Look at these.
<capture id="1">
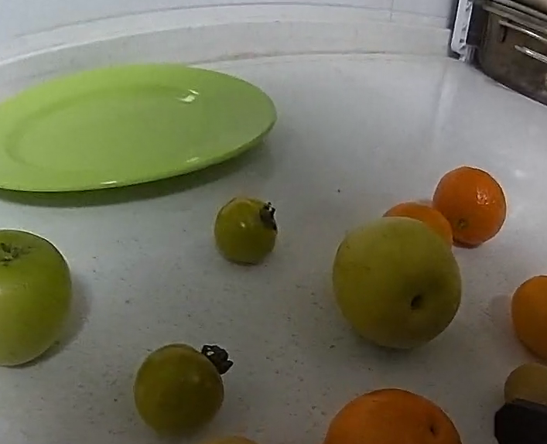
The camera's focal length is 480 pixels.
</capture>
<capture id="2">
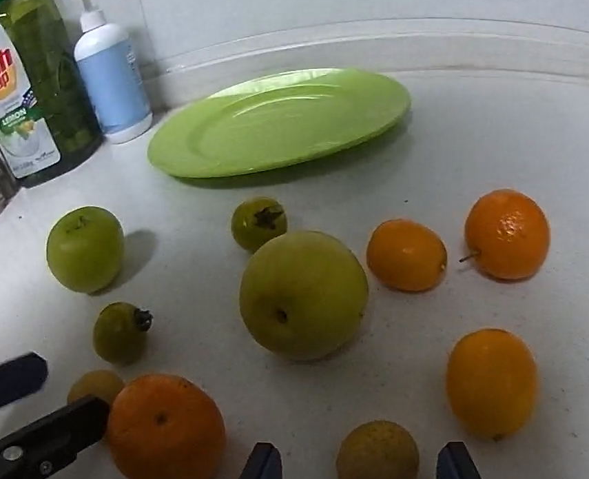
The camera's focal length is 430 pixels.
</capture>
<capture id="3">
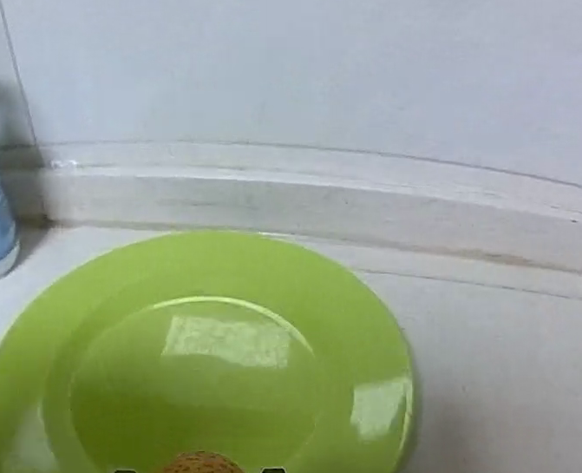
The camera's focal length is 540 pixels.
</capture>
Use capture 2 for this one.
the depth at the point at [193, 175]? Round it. 28cm
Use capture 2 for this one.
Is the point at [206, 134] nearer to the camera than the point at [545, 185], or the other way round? The point at [545, 185]
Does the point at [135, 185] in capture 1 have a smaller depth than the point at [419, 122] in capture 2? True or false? True
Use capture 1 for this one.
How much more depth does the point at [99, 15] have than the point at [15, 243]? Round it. 26cm
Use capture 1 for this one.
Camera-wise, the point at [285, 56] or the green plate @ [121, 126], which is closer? The green plate @ [121, 126]
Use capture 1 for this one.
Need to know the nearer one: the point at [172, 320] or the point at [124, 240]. The point at [172, 320]
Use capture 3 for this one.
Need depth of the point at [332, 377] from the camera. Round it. 27cm
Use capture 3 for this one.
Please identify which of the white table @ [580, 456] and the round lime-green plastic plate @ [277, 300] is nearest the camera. The white table
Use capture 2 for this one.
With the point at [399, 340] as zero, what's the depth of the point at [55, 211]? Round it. 19cm
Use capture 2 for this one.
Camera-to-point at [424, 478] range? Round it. 12cm
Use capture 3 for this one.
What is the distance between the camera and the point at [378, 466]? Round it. 22cm
